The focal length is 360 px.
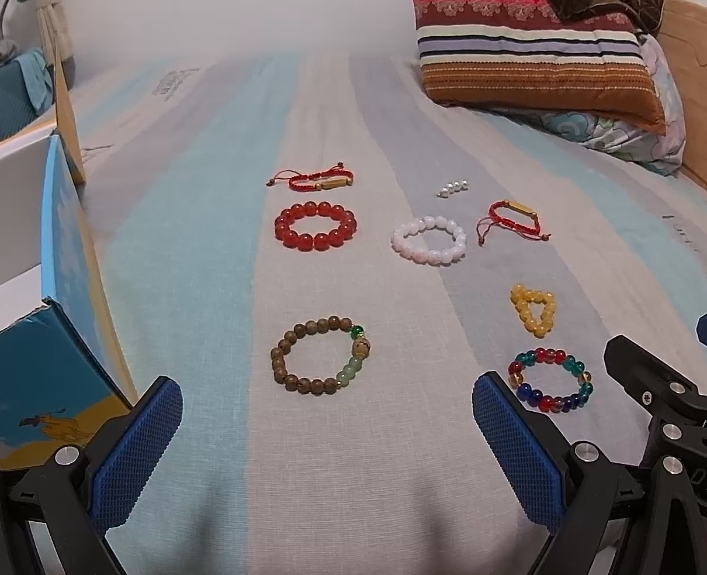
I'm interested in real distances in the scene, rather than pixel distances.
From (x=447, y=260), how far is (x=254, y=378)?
7.18 inches

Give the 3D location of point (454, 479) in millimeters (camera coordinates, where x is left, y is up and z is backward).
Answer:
(-56, -104, -170)

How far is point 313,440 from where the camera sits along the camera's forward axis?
0.181 metres

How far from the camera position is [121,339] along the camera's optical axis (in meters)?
0.215

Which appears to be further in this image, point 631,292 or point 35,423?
point 631,292

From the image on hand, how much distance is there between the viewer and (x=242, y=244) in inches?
11.66

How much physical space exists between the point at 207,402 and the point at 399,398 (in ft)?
0.372

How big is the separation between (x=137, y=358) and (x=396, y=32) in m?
1.281

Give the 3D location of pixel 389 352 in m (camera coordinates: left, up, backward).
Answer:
(-0.023, -0.042, -0.228)

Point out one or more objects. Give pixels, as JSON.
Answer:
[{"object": "brown wooden bead bracelet", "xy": [321, 355]}]

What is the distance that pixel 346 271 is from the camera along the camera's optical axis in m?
0.281

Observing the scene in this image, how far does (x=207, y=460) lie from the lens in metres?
0.166

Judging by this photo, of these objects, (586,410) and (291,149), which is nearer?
(586,410)

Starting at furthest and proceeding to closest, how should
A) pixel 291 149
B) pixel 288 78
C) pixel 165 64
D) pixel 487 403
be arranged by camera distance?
pixel 165 64, pixel 288 78, pixel 291 149, pixel 487 403

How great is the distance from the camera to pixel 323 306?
25.2 cm

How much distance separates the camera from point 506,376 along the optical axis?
0.221 metres

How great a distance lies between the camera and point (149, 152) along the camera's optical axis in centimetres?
47.1

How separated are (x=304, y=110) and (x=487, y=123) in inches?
15.83
